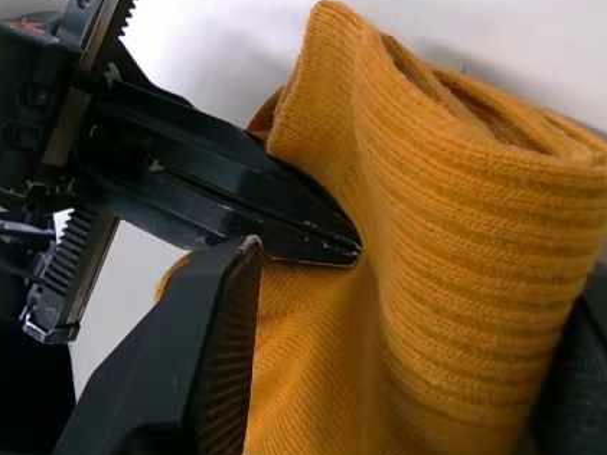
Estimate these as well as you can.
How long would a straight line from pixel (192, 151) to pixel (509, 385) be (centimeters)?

8.8 centimeters

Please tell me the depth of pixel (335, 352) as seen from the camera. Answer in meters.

0.105 meters

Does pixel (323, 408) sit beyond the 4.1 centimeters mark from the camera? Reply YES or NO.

YES

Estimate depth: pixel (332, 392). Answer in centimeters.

9.9 centimeters

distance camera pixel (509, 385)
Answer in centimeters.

7.0 centimeters

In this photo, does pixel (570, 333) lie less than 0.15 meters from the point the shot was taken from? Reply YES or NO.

YES

